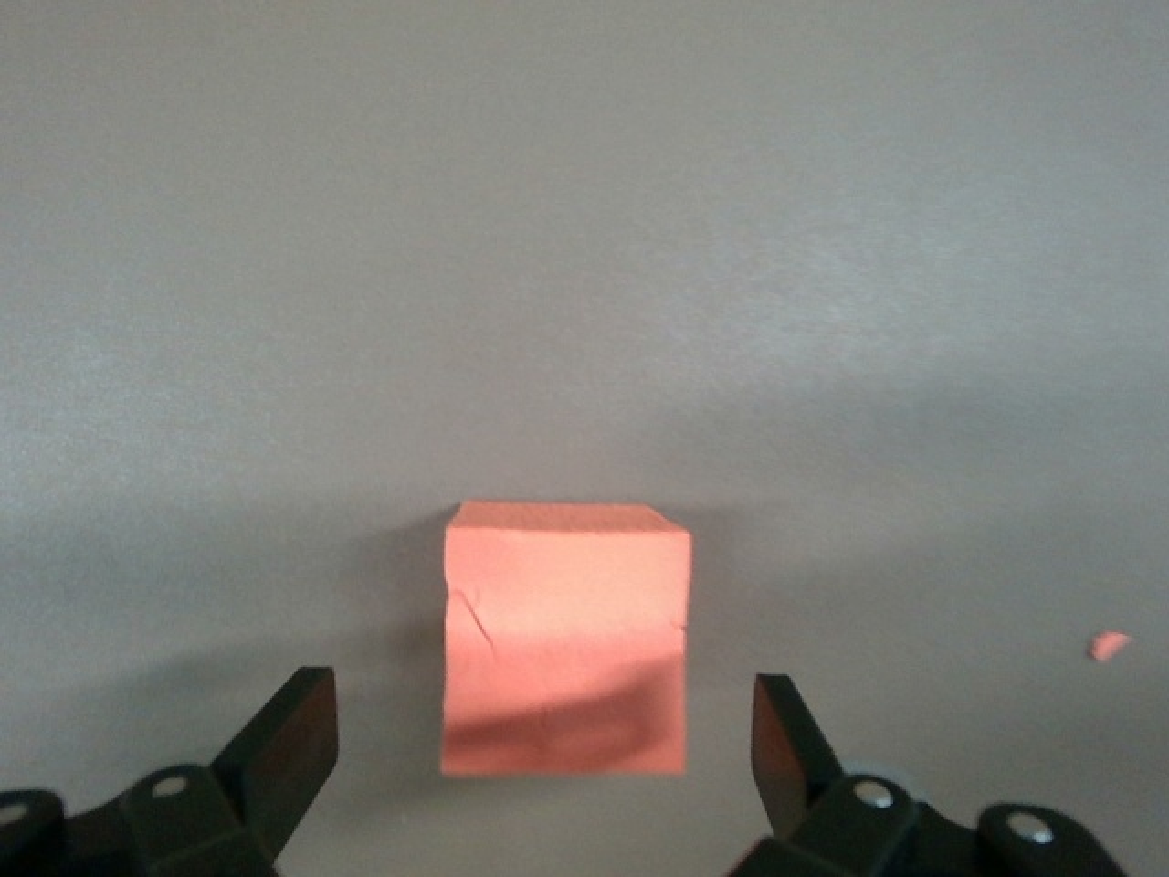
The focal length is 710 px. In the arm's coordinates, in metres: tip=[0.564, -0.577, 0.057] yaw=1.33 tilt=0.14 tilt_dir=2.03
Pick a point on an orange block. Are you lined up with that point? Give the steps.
Orange block: at (567, 594)
Going straight down, the gripper lands at: (545, 714)
Error right in the image ≈ 0.005 m
Error up in the image ≈ 0.028 m
Image right, in the arm's axes = (cos(yaw), sin(yaw)) = (cos(1.33), sin(1.33)) = (0.238, 0.971)
Image up, in the arm's axes = (-sin(yaw), cos(yaw)) = (-0.971, 0.238)
Move = error right * image right + error up * image up = 0.005 * (0.238, 0.971) + 0.028 * (-0.971, 0.238) = (-0.026, 0.012) m
New position = tip + move = (0.564, -0.577) + (-0.026, 0.012) = (0.538, -0.565) m
Length of the move = sqrt((-0.026)^2 + 0.012^2) = 0.029 m
Lined up (within 0.02 m)? 0.029 >= 0.02, so no
